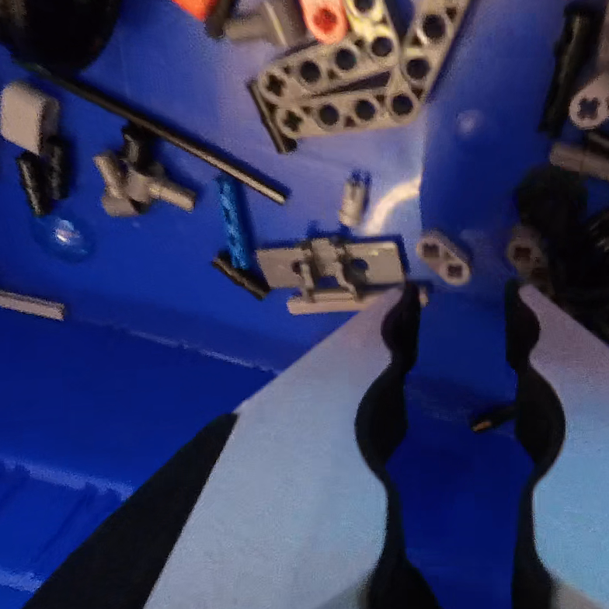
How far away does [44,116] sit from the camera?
0.17 metres

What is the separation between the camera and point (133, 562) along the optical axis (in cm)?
7.7

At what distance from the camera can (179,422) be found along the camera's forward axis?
0.19 meters

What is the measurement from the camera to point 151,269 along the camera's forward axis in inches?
7.58

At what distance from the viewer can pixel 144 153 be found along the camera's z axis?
0.16 metres
